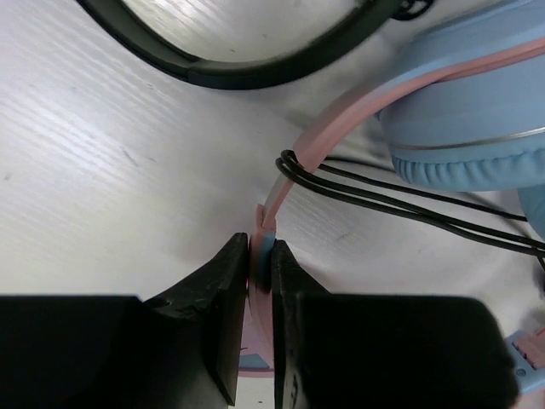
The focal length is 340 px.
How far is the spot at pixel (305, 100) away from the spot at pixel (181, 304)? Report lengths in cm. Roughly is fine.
11 centimeters.
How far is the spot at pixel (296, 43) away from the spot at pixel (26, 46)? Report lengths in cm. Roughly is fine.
11 centimeters.
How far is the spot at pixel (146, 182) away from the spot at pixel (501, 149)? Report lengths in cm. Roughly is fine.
14 centimeters.
